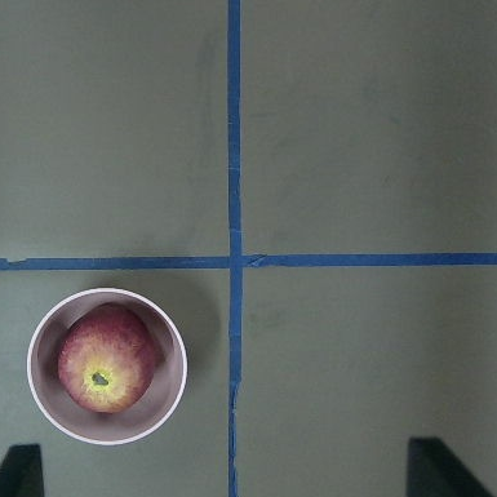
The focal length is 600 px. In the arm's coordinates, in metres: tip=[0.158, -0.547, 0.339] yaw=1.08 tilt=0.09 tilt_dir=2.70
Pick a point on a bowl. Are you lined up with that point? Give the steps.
Bowl: pixel (94, 427)
Spot straight below the gripper: (197, 304)
Offset right in the image ≈ -0.083 m
Offset up in the image ≈ -0.092 m
Image right, in the arm's axes = (cos(yaw), sin(yaw)) = (cos(1.08), sin(1.08)) = (0.471, 0.882)
Image up, in the arm's axes = (-sin(yaw), cos(yaw)) = (-0.882, 0.471)
Move = offset right * image right + offset up * image up = -0.083 * (0.471, 0.882) + (-0.092) * (-0.882, 0.471) = (0.042, -0.117) m
New position = tip + move = (0.158, -0.547) + (0.042, -0.117) = (0.200, -0.664) m
Distance to move = sqrt(0.042^2 + (-0.117)^2) = 0.124 m
Lined up (within 0.02 m)? 0.124 >= 0.02, so no
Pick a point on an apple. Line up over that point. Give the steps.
Apple: pixel (106, 365)
Spot straight below the gripper: (197, 304)
Offset right in the image ≈ -0.067 m
Offset up in the image ≈ -0.036 m
Image right, in the arm's axes = (cos(yaw), sin(yaw)) = (cos(1.08), sin(1.08)) = (0.471, 0.882)
Image up, in the arm's axes = (-sin(yaw), cos(yaw)) = (-0.882, 0.471)
Move = offset right * image right + offset up * image up = -0.067 * (0.471, 0.882) + (-0.036) * (-0.882, 0.471) = (0.000, -0.076) m
New position = tip + move = (0.158, -0.547) + (0.000, -0.076) = (0.158, -0.623) m
Distance to move = sqrt(0.000^2 + (-0.076)^2) = 0.076 m
Lined up to begin with (within 0.02 m)? 0.076 >= 0.02, so no
